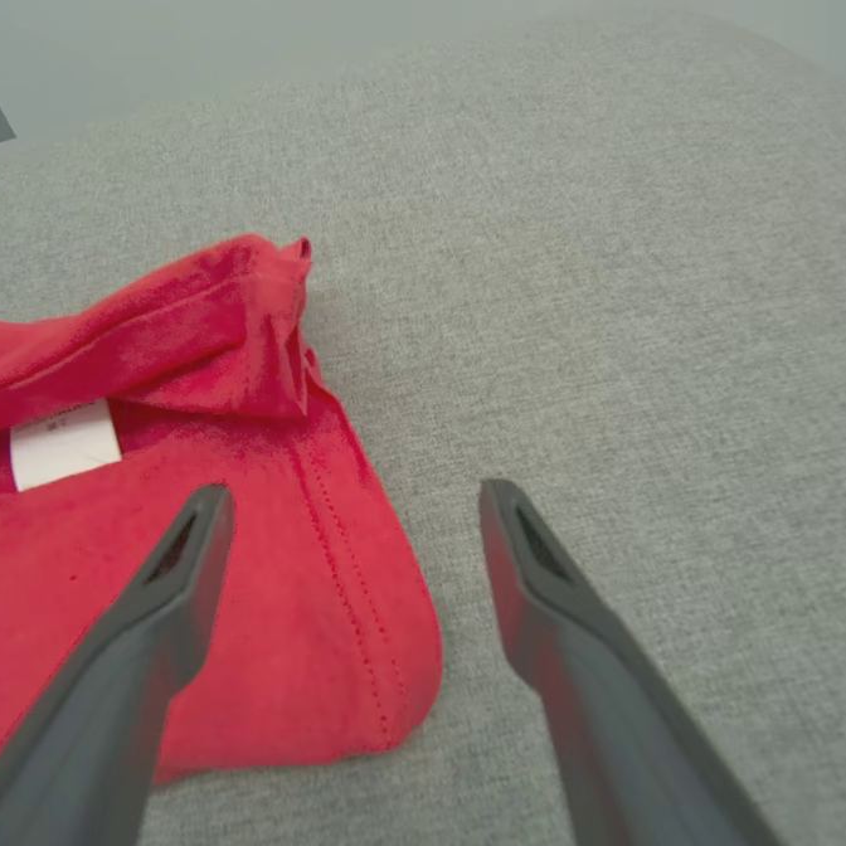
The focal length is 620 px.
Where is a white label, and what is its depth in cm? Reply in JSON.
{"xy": [63, 443], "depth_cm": 16.5}
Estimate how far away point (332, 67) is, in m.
0.316
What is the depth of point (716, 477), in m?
0.149
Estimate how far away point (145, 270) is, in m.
0.222
